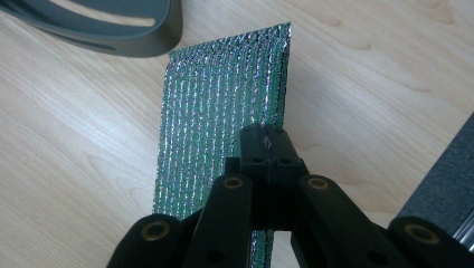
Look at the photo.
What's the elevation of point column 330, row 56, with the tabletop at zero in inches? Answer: 0.0in
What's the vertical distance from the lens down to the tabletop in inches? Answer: 8.3in
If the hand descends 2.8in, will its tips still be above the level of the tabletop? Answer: Yes
